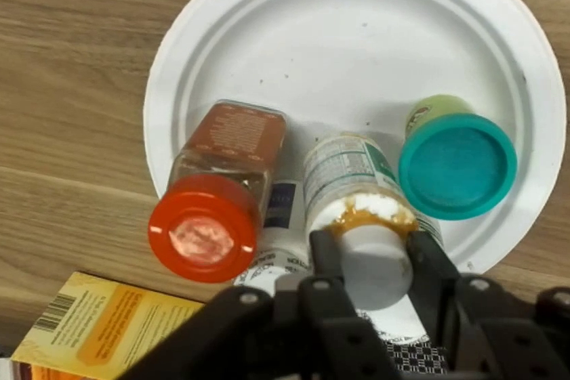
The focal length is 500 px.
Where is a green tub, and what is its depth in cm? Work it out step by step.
Position in the image: (458, 166)
Opposite edges: (402, 149), (516, 171)
Size in pixels = √((516 − 402)² + (171 − 149)²) = 116 px
True size ≈ 5.1 cm
Distance from the camera = focal length × true size / size in pixels = 500 × 5.1 / 116 = 22.0 cm
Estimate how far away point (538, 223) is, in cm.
29.3
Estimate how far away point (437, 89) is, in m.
0.261
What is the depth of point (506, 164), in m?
0.217
